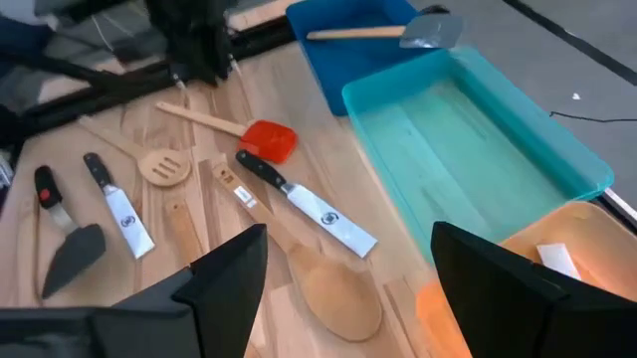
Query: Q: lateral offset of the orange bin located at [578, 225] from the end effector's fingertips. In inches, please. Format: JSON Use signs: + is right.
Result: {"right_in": 8.9}
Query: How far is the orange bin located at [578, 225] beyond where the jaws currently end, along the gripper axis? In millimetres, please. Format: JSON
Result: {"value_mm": 171}
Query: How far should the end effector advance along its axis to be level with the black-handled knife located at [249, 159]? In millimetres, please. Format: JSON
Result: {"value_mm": 338}
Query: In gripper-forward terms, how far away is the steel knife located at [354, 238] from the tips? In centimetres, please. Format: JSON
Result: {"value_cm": 22.8}
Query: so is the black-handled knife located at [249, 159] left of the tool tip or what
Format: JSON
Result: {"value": true}
